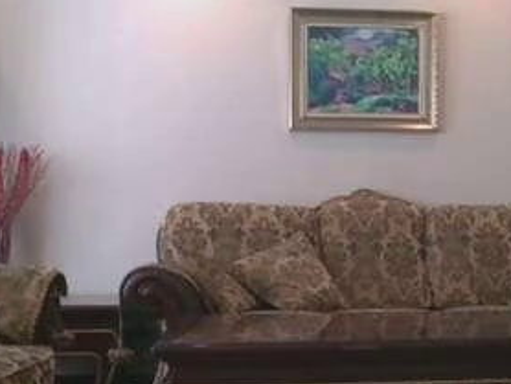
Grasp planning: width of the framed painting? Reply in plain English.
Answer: Approximately 2.7ft.
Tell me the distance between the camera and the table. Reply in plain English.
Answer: Its depth is about 5.7ft.
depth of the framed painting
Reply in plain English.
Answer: I'd estimate 12.8ft.
